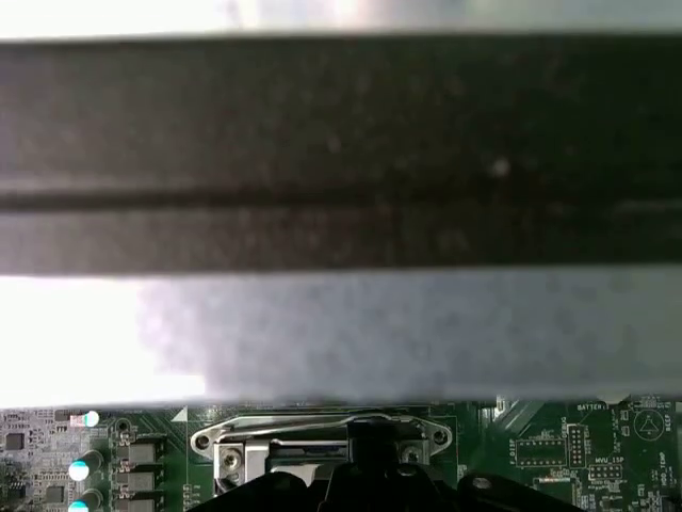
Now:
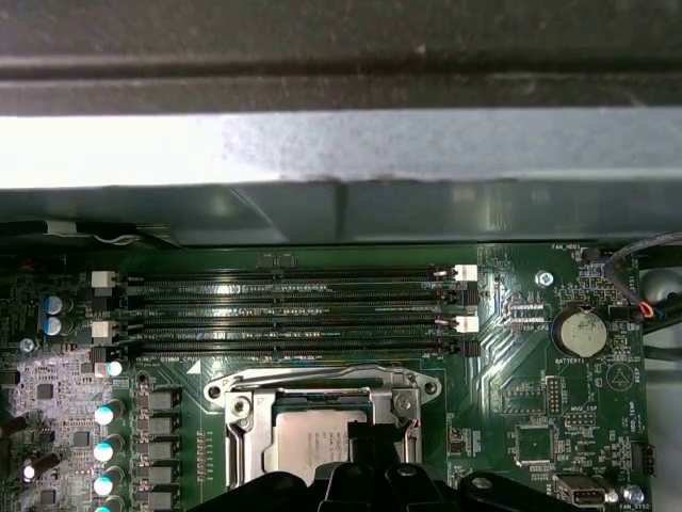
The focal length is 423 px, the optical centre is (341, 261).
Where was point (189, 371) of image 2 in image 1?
[174, 419]
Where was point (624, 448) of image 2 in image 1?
[655, 504]
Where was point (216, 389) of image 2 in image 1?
[204, 439]
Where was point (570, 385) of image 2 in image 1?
[594, 434]
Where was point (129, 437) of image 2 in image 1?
[108, 492]
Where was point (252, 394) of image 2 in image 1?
[243, 445]
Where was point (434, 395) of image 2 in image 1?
[444, 445]
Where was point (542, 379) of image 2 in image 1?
[563, 427]
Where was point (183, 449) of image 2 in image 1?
[168, 505]
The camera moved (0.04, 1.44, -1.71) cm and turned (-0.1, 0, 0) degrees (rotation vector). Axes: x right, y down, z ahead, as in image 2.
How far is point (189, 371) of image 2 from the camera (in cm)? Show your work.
Match in image 1: (174, 419)
Lens distortion: small
With the camera's turn undone = (174, 419) rotated by (0.1, 0, 0) degrees = (174, 418)
Shift in y = 418 - 371 = 47 px
Pixels from centre = 418 - 261 = 157 px
Depth = (focal length · move down - pixels from centre · move ahead) / shift = (423 · 1.44 - 157 · (-1.71)) / 47 = (609.12 - (-268.47)) / 47 = 877.59 / 47 = 18.7 cm
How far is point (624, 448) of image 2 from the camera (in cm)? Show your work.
Match in image 1: (655, 504)
Lens distortion: small
With the camera's turn undone = (655, 504) rotated by (0.1, 0, 0) degrees = (655, 503)
Shift in y = 503 - 448 = 55 px
Pixels from centre = 503 - 261 = 242 px
Depth = (focal length · move down - pixels from centre · move ahead) / shift = (423 · 1.44 - 242 · (-1.71)) / 55 = (609.12 - (-413.82)) / 55 = 1022.94 / 55 = 18.6 cm
